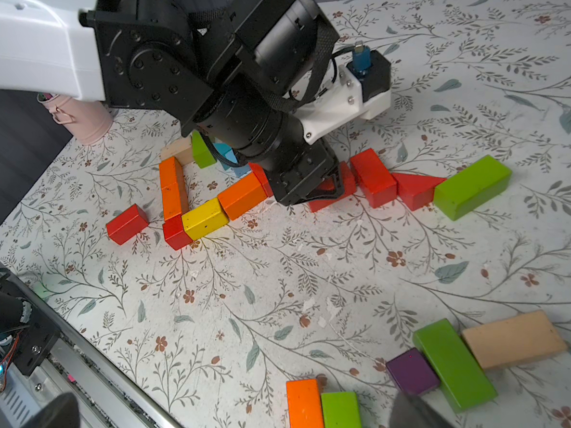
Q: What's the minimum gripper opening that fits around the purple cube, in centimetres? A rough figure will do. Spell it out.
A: three centimetres
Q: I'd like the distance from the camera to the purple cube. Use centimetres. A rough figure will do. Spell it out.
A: twenty-seven centimetres
